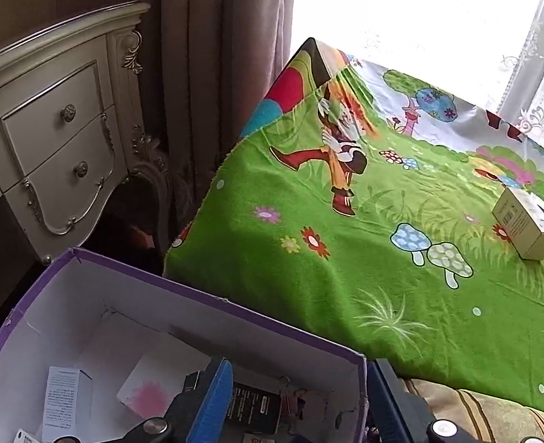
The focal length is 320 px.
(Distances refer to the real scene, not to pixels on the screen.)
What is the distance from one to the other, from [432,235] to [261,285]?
212 millimetres

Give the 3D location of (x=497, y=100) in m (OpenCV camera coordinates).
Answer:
(0.534, -0.329, 0.617)

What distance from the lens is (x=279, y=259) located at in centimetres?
26.6

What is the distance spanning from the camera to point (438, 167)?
469 millimetres

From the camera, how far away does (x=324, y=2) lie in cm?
63.2

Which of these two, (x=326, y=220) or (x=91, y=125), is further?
(x=91, y=125)

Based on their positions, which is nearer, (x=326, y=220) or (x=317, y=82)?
(x=326, y=220)

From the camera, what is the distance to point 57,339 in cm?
27.7

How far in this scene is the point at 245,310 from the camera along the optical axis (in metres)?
0.244

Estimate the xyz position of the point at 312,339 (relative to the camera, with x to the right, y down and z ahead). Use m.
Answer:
(0.031, 0.088, 0.232)

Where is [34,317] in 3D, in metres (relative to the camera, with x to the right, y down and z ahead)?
(-0.237, 0.080, 0.246)

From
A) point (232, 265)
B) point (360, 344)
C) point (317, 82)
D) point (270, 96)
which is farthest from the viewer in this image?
point (317, 82)

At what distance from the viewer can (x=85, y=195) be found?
20.86 inches

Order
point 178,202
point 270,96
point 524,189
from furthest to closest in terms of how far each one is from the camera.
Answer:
point 178,202 → point 524,189 → point 270,96

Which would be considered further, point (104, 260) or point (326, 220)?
point (326, 220)

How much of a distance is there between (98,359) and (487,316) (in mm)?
425

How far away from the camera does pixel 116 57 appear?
495mm

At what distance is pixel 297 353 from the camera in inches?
9.94

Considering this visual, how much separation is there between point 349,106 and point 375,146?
0.075 meters

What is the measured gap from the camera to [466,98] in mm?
649

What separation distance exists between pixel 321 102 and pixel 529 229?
33.0 centimetres

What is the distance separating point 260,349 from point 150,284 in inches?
4.52

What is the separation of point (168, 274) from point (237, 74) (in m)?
0.452
